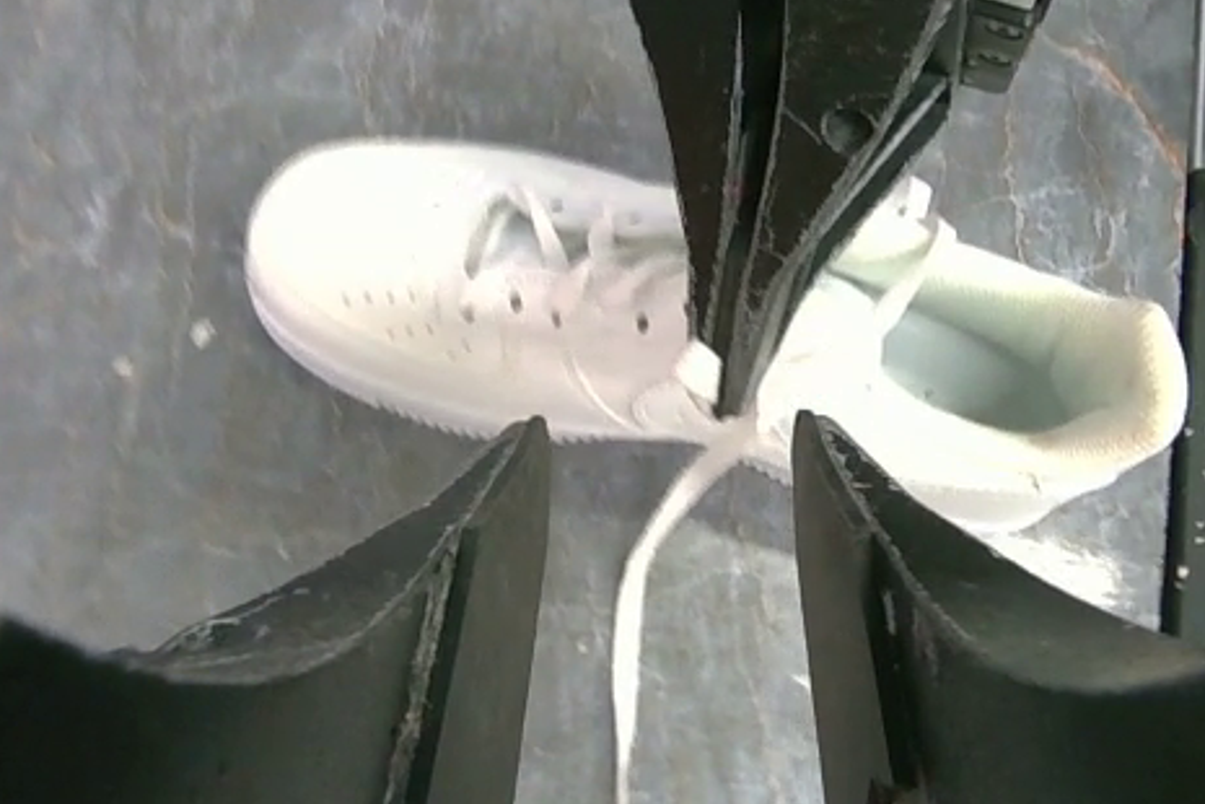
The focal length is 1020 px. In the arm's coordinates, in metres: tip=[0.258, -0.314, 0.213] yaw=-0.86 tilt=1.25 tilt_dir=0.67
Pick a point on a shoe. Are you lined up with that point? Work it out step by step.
Shoe: pixel (472, 286)
Going straight down, the gripper lands at: (611, 592)
Offset right in the image ≈ -0.043 m
Offset up in the image ≈ 0.075 m
Image right, in the arm's axes = (cos(yaw), sin(yaw)) = (cos(-0.86), sin(-0.86)) = (0.652, -0.758)
Image up, in the arm's axes = (-sin(yaw), cos(yaw)) = (0.758, 0.652)
Move = offset right × image right + offset up × image up = -0.043 × (0.652, -0.758) + 0.075 × (0.758, 0.652) = (0.029, 0.081) m
Goal = tip + move = (0.258, -0.314) + (0.029, 0.081) = (0.287, -0.233) m
Length of the move = √(0.029² + 0.081²) = 0.086 m
Lined up (within 0.02 m)? 0.086 ≥ 0.02, so no
